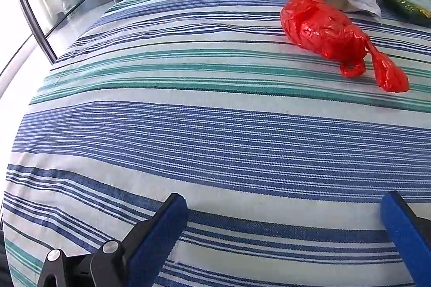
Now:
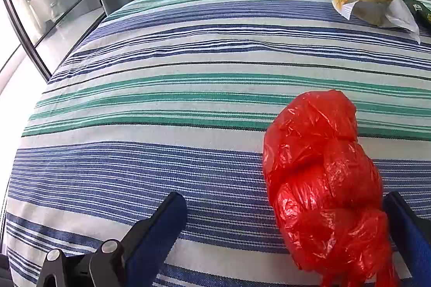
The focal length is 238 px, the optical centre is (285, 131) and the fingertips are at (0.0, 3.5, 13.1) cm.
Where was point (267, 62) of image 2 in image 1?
[227, 40]
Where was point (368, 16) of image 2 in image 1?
[330, 1]
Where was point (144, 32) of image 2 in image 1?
[138, 19]
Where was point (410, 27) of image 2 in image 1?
[371, 9]
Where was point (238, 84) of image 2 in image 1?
[199, 57]
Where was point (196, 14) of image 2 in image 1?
[181, 4]
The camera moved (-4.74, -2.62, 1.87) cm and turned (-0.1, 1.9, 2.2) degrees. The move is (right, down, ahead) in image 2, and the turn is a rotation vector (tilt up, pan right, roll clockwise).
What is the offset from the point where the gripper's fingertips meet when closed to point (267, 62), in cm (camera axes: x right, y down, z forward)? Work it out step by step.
Same point in image 1: (227, 40)
Lens distortion: too large to triangulate
Depth by eye ≈ 17.6 cm
Right of the camera = (x - centre x) × depth / focal length = (267 - 285) × 17.6 / 238 = -1.3 cm
Down from the camera = (y - centre y) × depth / focal length = (62 - 131) × 17.6 / 238 = -5.1 cm
From the fingertips = (right, down, depth) - fingertips = (-1.3, -5.1, 17.6) - (0.0, 3.5, 13.1) = (-1.3, -8.6, 4.5) cm
Between the fingers? no
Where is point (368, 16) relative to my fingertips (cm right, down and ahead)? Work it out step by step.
Same point in image 1: (330, 1)
Lens distortion: too large to triangulate
Depth by eye ≈ 20.0 cm
Right of the camera ≈ 8.0 cm
Down from the camera ≈ -11.0 cm
From the fingertips = (right, down, depth) - fingertips = (8.0, -11.0, 20.0) - (0.0, 3.5, 13.1) = (8.0, -14.5, 6.9) cm
Between the fingers? no
